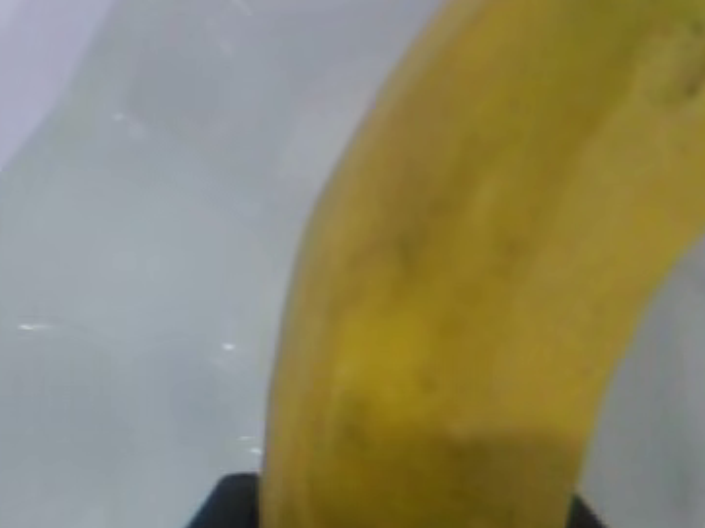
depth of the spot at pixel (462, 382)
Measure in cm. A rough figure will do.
8 centimeters.
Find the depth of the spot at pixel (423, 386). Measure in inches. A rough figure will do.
3 inches.
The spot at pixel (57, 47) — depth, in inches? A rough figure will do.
9 inches.
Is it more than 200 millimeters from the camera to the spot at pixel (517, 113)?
No.
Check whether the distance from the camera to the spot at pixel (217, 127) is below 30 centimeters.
Yes.
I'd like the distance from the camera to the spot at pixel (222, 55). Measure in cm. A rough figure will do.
20 centimeters.
